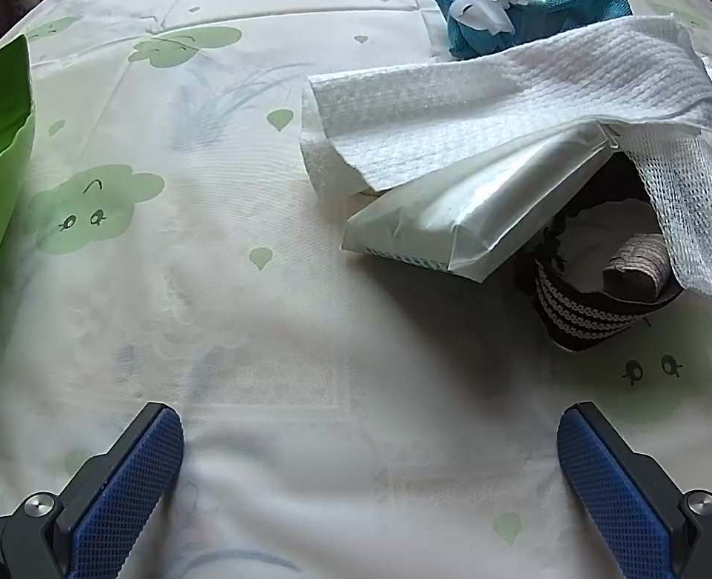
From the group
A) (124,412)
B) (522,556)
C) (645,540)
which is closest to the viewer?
(645,540)

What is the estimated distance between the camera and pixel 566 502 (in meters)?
0.098

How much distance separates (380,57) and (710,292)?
0.579 ft

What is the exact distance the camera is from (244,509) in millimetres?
100

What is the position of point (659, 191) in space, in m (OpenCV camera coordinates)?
(0.091, -0.029, 0.113)

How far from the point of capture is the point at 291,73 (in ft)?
0.641

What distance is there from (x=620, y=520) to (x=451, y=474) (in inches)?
1.71

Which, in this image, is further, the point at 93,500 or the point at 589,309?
the point at 589,309

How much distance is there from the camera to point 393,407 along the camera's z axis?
4.48 inches

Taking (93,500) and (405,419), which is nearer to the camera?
(93,500)

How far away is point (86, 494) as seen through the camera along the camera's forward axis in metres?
0.071

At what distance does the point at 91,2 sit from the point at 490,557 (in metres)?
0.469

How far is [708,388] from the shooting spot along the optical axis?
0.360 ft

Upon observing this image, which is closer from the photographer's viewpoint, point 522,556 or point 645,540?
point 645,540

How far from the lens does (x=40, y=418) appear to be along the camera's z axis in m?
0.109

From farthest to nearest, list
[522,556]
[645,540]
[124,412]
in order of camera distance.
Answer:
1. [124,412]
2. [522,556]
3. [645,540]

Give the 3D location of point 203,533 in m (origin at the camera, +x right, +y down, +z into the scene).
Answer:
(-0.038, 0.060, 0.096)

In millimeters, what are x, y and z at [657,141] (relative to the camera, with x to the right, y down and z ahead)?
(99, -48, 121)

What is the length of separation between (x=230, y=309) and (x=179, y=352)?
0.065 feet

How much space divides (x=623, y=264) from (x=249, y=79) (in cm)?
17.6

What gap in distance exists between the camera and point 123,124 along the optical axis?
18.1cm

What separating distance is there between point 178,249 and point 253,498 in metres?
0.082

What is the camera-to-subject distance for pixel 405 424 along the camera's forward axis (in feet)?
0.365
